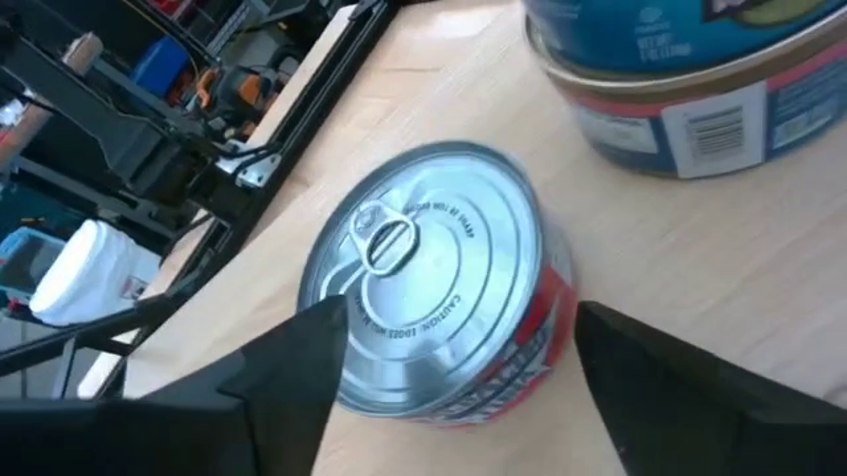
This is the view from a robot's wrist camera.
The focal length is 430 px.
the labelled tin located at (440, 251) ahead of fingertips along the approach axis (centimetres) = 1
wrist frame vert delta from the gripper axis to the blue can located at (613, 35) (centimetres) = up 6
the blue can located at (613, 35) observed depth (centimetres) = 9
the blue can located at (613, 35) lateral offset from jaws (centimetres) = right 3
